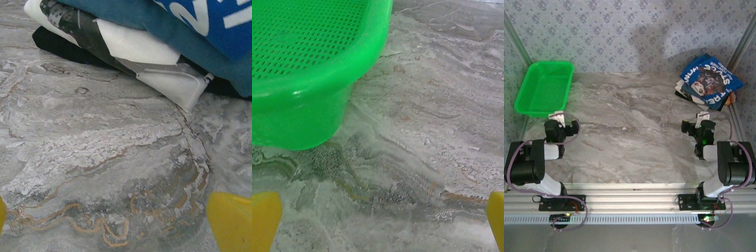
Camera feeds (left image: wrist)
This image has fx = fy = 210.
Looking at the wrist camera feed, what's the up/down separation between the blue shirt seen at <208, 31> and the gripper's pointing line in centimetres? up 7.1 cm
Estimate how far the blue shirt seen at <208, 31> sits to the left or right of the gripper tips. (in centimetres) right 6.7 cm
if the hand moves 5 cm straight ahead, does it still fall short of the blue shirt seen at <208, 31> yes
